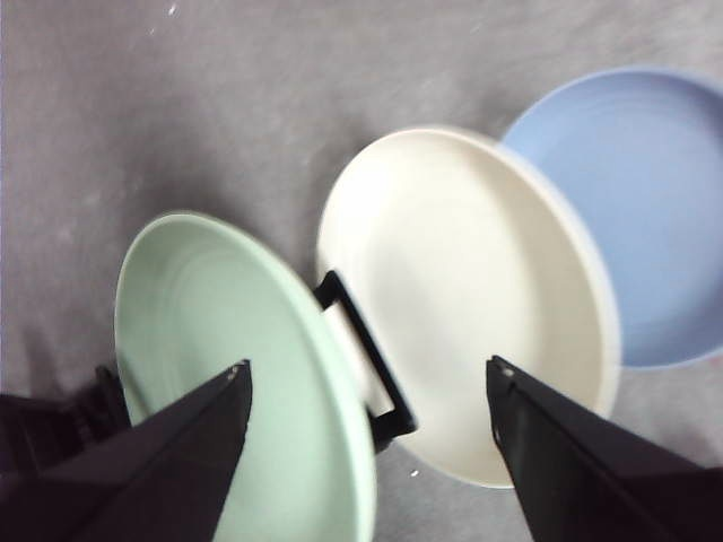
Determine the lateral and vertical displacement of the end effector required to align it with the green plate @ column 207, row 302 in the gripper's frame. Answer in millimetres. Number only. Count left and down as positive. [+87, +40]
